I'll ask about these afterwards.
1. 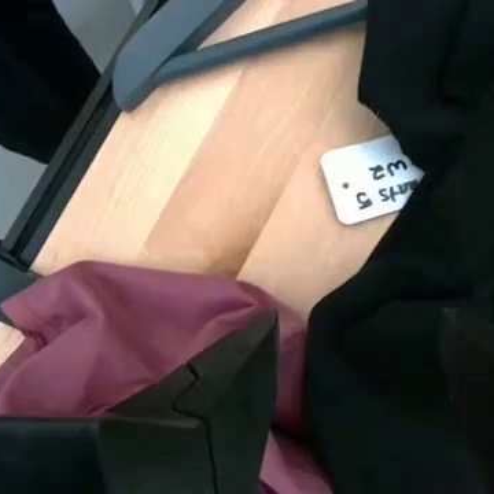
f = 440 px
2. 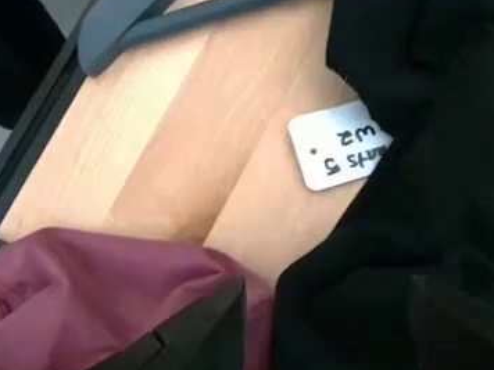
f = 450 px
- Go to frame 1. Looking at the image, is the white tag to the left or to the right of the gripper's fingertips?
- right
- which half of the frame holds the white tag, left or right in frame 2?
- right
